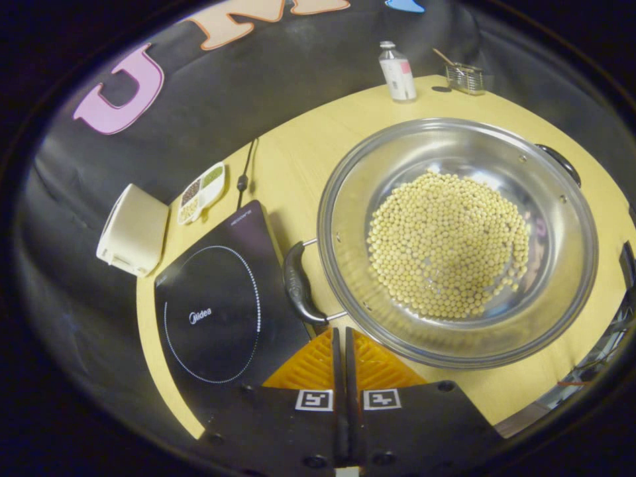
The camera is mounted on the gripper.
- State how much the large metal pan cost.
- I can't tell what the pan cost from the photo.
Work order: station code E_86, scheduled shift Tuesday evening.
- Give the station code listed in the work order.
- The station code is E_86.
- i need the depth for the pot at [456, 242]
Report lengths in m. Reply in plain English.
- Along the camera's viewing axis, the pot at [456, 242] is 0.192 meters out.
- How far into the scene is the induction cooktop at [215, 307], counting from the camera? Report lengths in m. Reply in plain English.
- In this image, the depth of the induction cooktop at [215, 307] is roughly 0.217 meters.
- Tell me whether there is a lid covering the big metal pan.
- No, it's uncovered.
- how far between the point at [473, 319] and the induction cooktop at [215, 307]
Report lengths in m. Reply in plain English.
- The estimated distance from the induction cooktop at [215, 307] to the point at [473, 319] is 0.277 meters.
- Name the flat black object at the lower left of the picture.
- It is a Midea cooktop.
